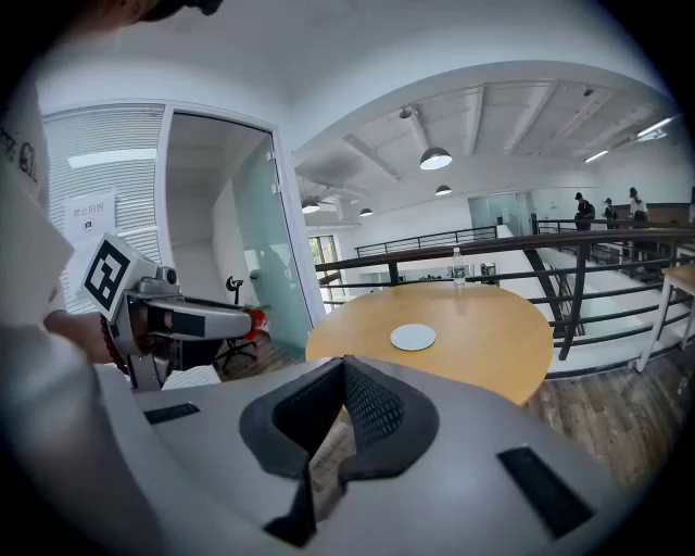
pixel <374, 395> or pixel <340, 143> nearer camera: Pixel <374, 395>.
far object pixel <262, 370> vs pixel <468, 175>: Pixel <468, 175>.
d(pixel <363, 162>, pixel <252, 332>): 5.19 m.
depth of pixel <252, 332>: 0.16 m.
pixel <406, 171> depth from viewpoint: 5.16 m.
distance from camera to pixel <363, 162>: 4.15 m.
